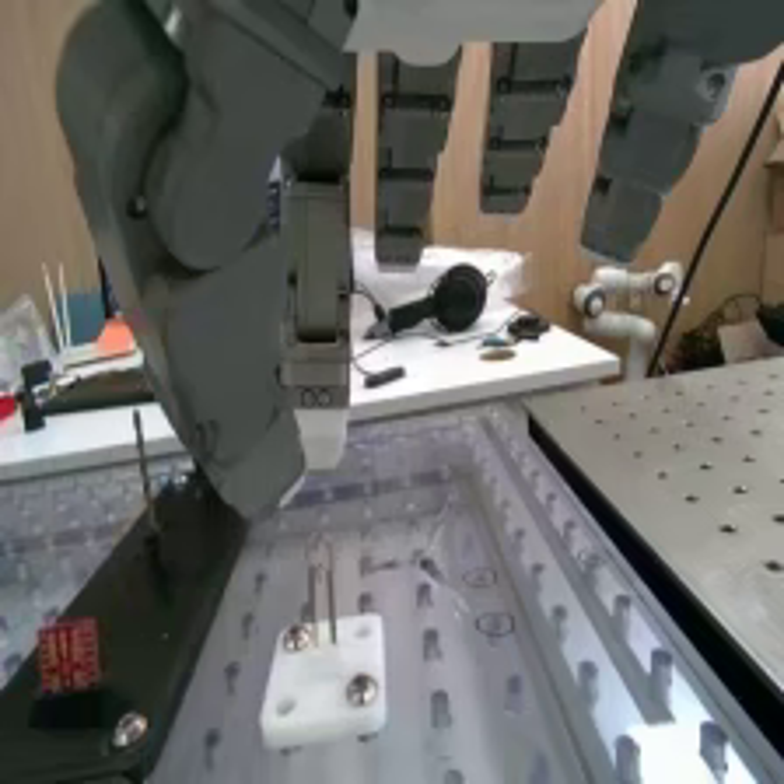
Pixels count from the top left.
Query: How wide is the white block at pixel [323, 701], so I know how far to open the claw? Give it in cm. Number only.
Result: 3.9
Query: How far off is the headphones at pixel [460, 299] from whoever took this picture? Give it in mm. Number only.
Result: 949
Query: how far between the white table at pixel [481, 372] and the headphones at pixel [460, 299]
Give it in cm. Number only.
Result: 26.4
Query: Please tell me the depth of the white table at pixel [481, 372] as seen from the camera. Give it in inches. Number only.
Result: 28.0
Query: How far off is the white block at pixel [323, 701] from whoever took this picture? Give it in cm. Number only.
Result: 15.2
